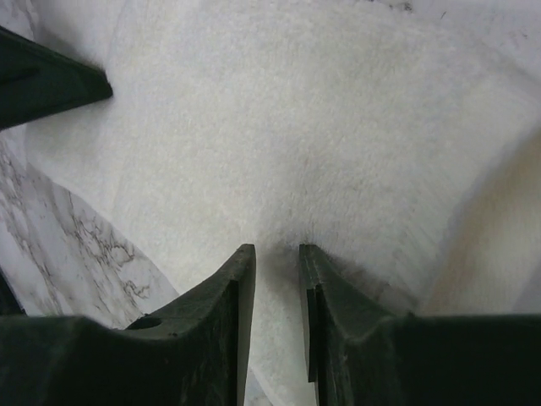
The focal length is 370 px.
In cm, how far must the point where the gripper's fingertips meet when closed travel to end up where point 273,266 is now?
1.4

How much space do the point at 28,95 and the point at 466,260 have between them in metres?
0.232

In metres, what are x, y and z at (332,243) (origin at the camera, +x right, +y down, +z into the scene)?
(0.024, 0.016, 0.141)

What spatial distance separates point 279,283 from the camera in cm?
16.0

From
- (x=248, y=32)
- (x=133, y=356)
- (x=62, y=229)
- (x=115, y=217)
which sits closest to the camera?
(x=133, y=356)

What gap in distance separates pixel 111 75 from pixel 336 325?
0.215 metres

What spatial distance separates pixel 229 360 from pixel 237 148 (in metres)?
0.099

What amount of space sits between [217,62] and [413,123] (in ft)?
0.310

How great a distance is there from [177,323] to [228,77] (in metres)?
0.121

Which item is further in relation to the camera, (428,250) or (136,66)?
(136,66)

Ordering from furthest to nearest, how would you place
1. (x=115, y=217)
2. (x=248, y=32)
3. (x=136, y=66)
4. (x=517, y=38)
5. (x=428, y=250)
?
1. (x=115, y=217)
2. (x=136, y=66)
3. (x=248, y=32)
4. (x=428, y=250)
5. (x=517, y=38)

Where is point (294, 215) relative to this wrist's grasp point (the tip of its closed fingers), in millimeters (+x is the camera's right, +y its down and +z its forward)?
(6, -14, 1)

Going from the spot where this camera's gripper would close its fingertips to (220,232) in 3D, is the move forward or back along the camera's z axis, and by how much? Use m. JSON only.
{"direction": "forward", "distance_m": 0.031}

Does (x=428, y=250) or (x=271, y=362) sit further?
(x=271, y=362)

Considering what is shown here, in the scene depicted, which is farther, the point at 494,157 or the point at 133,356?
the point at 494,157

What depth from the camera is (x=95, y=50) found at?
236 mm

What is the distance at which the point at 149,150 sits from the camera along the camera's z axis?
8.25 inches

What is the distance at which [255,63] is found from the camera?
15.3 centimetres

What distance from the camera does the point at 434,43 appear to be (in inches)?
4.34

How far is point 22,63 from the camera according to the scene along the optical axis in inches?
8.06

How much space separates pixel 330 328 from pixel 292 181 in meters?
0.089

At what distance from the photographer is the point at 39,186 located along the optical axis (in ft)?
1.133

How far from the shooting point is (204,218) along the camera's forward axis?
0.186 meters

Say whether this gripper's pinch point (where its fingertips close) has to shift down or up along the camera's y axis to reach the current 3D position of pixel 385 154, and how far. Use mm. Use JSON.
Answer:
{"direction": "up", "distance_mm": 36}

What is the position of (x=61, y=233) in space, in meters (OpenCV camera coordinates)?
(-0.181, 0.026, 0.328)

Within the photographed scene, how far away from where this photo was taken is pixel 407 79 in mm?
116

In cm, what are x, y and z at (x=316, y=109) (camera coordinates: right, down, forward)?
(1.8, -3.5, 13.7)
